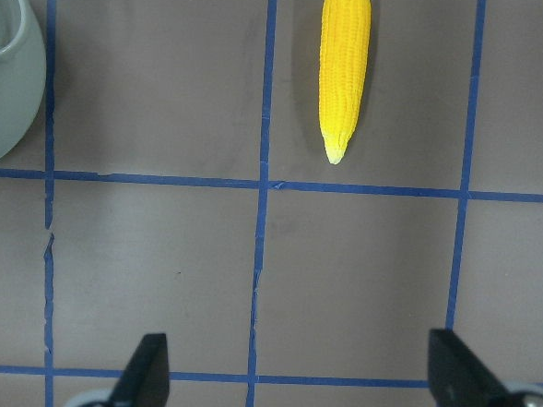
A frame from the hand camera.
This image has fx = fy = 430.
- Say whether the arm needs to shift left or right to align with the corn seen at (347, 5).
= right
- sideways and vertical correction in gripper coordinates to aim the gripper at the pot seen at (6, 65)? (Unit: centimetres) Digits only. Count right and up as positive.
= (-23.6, 14.0)
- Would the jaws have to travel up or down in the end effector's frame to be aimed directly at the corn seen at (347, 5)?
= up
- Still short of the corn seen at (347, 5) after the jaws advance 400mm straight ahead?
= No.
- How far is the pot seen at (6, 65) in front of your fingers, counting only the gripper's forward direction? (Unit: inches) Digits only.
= 8.7
